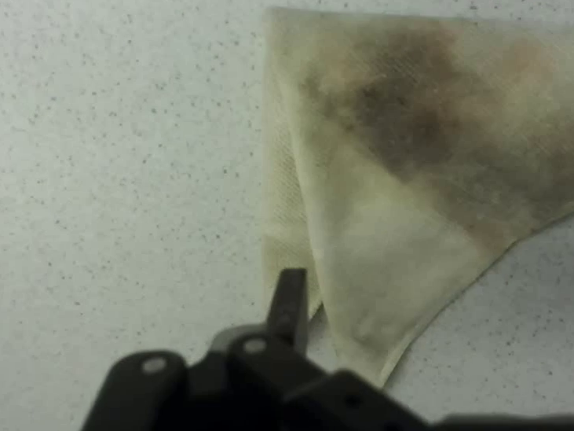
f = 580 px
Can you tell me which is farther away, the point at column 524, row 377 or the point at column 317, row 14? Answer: The point at column 524, row 377
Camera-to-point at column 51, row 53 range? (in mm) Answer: 299 mm
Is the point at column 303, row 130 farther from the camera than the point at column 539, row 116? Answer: Yes
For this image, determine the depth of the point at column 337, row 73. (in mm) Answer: 248 mm
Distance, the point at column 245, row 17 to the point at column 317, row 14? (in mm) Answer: 36 mm
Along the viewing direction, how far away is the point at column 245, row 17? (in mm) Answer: 267 mm
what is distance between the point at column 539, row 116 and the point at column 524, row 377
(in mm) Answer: 156 mm
